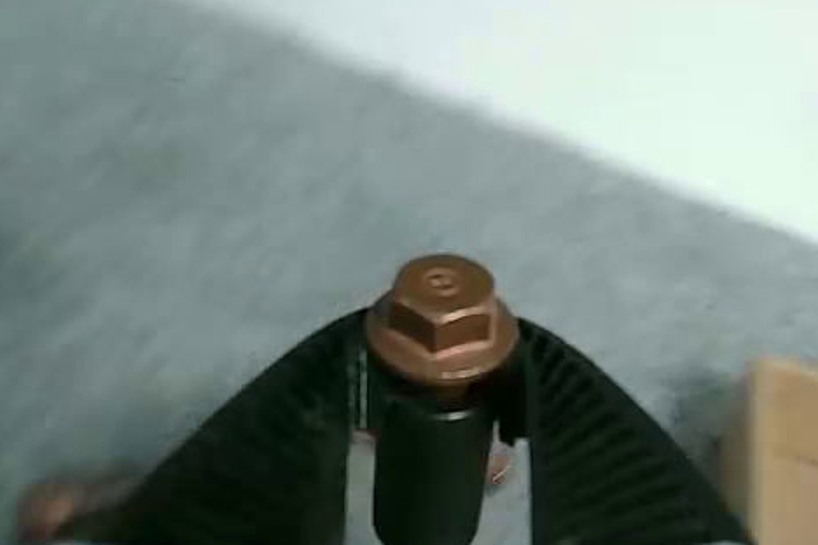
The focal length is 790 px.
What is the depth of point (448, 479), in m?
0.119
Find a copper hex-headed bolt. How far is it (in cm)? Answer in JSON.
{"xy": [439, 329], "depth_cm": 10.9}
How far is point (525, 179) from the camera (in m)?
0.444
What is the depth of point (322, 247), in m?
0.353
